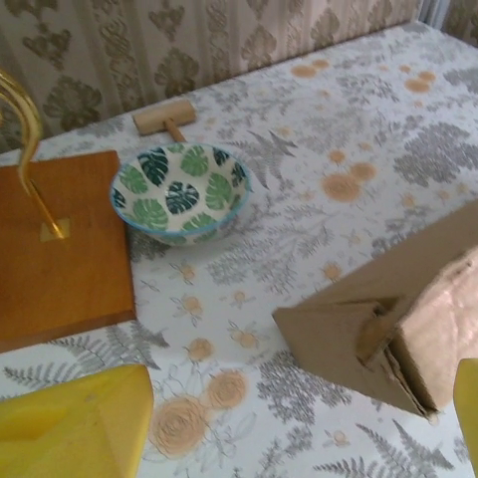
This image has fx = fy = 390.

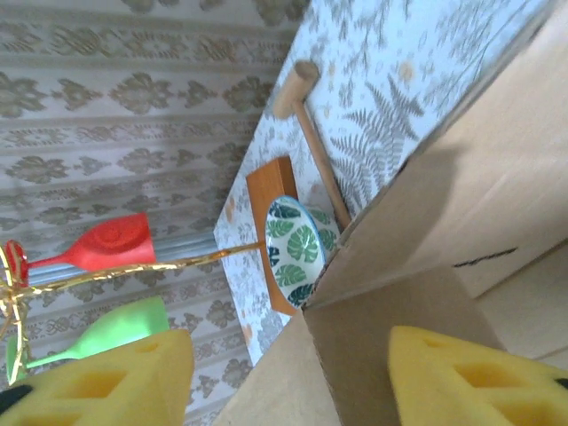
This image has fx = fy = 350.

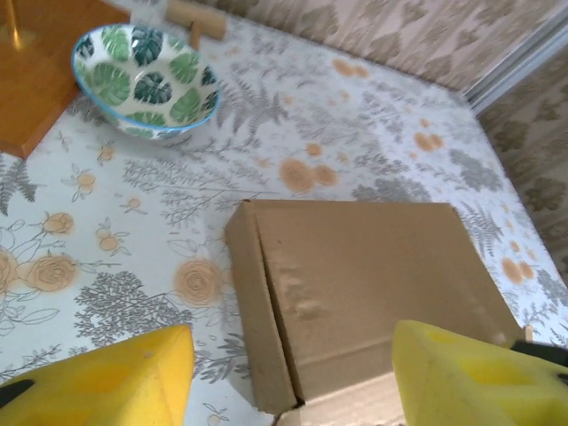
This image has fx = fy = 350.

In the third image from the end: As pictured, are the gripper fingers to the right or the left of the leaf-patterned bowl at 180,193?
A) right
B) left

A

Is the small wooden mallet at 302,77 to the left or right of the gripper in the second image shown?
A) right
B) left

A

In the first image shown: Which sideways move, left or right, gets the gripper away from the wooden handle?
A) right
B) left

A

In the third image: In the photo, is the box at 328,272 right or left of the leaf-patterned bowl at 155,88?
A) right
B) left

A

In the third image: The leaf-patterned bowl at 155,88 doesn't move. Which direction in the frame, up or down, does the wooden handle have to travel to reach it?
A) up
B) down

B

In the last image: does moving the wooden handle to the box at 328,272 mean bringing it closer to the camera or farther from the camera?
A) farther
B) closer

B

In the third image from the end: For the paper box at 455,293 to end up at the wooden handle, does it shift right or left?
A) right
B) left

B

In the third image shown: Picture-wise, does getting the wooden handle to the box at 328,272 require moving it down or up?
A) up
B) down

B

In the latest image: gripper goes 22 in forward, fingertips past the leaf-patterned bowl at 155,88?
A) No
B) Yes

B

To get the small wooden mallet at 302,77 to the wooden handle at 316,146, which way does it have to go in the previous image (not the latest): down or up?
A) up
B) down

B

